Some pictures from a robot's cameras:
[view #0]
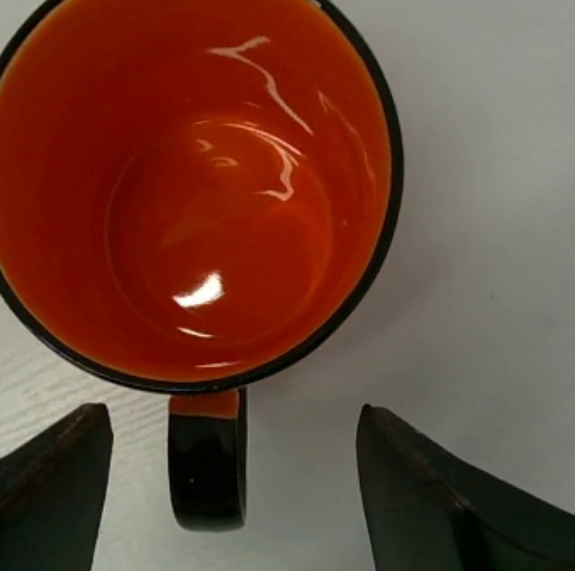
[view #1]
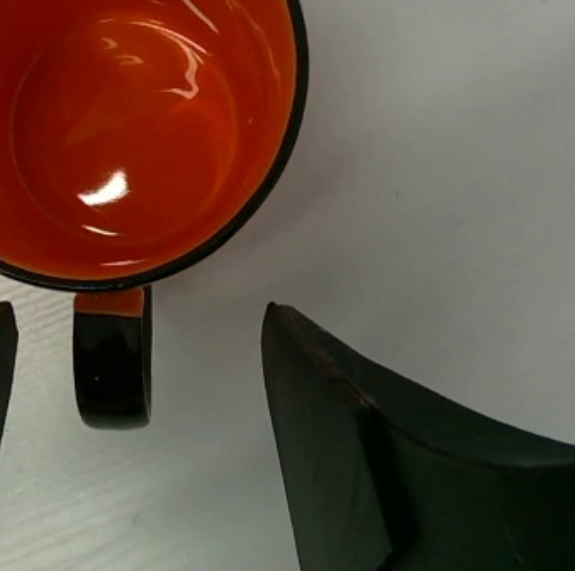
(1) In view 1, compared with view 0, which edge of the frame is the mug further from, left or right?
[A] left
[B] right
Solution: B
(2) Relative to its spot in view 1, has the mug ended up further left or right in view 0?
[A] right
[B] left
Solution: A
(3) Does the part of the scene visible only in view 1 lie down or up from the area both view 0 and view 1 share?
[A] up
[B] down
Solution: B
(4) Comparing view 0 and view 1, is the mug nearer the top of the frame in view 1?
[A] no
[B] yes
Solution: B
